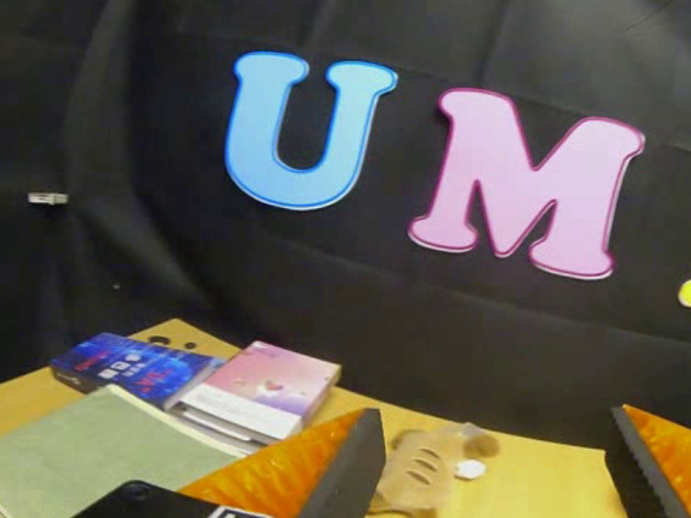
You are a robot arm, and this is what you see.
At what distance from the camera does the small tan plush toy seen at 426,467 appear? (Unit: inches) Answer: 21.7 in
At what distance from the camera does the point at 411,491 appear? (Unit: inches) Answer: 20.2 in
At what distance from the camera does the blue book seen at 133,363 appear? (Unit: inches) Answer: 28.1 in
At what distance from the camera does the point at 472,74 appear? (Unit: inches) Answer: 28.6 in
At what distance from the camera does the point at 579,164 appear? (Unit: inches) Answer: 26.9 in
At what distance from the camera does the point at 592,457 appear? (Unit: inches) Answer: 24.9 in
